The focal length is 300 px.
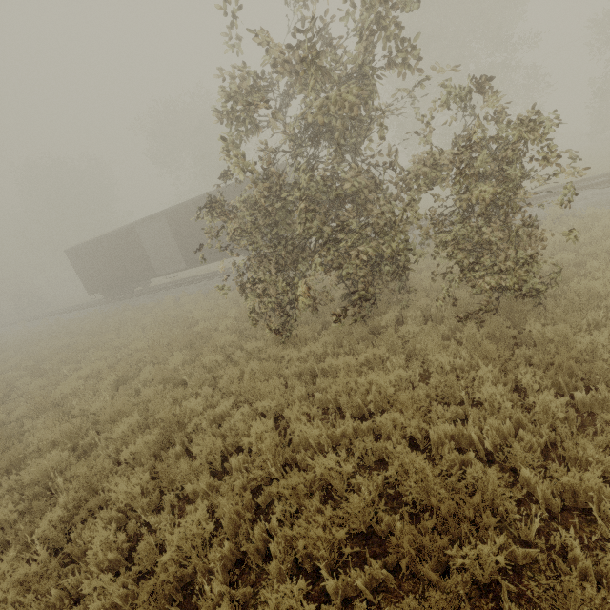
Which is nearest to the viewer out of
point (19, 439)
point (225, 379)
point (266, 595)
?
point (266, 595)

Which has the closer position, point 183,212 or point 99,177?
point 183,212

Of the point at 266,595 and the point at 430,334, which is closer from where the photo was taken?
the point at 266,595

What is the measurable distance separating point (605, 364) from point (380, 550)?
413cm

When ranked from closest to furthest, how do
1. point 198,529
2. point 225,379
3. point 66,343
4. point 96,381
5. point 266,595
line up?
1. point 266,595
2. point 198,529
3. point 225,379
4. point 96,381
5. point 66,343

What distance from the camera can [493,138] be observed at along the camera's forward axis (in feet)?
16.7

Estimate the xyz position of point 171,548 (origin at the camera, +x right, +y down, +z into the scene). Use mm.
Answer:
(-1525, 2773, 3473)

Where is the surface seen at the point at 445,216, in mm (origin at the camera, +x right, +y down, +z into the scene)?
(2812, -1764, 6102)

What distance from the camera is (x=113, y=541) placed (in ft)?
14.5

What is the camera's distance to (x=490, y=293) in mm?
5430

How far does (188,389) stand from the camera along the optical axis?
6.99m

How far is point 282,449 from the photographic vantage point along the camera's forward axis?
16.1 feet

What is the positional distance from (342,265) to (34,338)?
2381cm

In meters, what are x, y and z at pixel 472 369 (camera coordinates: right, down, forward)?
(2.62, 1.01, 4.79)

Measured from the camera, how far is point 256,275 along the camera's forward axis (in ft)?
25.9

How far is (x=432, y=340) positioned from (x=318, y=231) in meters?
3.26

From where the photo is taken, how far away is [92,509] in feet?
15.5

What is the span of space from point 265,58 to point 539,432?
7.48 metres

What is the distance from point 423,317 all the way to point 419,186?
3135mm

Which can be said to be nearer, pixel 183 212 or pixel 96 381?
pixel 96 381
